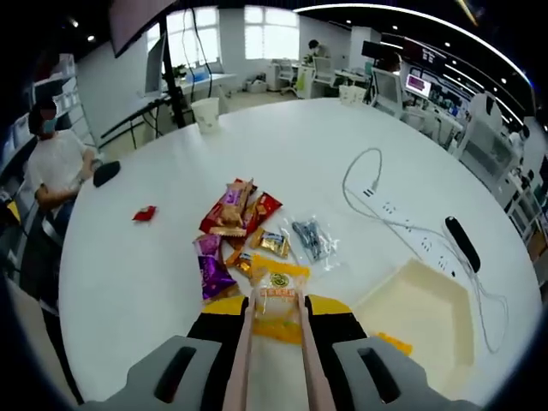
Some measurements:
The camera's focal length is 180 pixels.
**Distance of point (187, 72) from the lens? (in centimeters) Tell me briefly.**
In camera coordinates, point (187, 72) has a depth of 163.8 centimeters.

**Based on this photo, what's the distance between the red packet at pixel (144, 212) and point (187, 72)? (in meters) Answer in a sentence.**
The distance separating the red packet at pixel (144, 212) and point (187, 72) is roughly 2.523 meters.

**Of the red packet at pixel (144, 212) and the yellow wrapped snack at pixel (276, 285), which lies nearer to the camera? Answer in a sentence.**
Of the two, the red packet at pixel (144, 212) and the yellow wrapped snack at pixel (276, 285), the one nearest the camera is the yellow wrapped snack.

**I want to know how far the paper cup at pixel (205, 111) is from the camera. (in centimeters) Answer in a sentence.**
The camera sees the paper cup at pixel (205, 111) at a depth of 36.6 centimeters.

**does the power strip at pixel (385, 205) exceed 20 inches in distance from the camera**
No

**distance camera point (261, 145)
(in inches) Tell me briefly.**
Point (261, 145) is at a depth of 14.1 inches.

